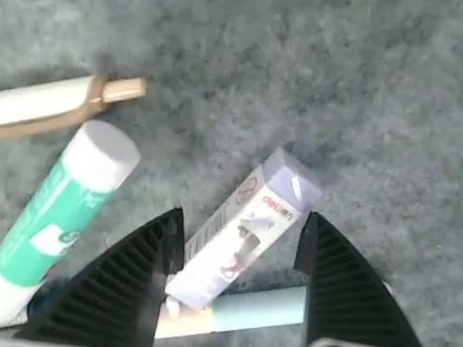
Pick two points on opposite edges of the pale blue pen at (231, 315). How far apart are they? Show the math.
Real span ~ 1.2 cm
Endpoints: (229, 295), (233, 330)
Apparent span = sqrt((233 - 229)**2 + (330 - 295)**2) = 35 px
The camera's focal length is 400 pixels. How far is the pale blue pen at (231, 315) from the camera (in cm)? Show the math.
Depth = focal length * real span / apparent span = 400 * 1.2 / 35 = 13.7 cm
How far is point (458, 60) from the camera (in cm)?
11.6
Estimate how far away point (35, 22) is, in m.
0.120
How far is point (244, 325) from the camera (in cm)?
14.6
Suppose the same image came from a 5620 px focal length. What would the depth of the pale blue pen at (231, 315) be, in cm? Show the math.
Depth = focal length * real span / apparent span = 5620 * 1.2 / 35 = 192.7 cm
